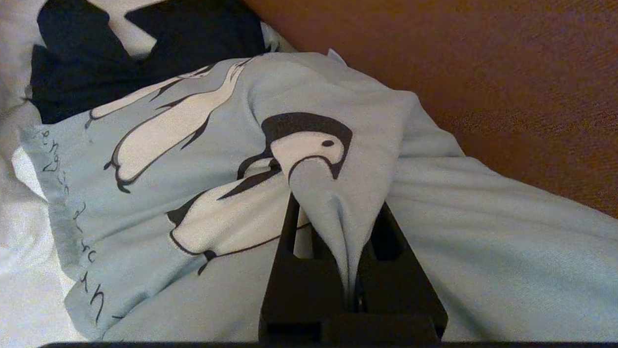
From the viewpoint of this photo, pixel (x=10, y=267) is 406 mm away.
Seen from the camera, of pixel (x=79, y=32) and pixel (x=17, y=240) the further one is pixel (x=79, y=32).
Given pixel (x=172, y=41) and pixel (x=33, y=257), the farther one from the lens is pixel (x=172, y=41).
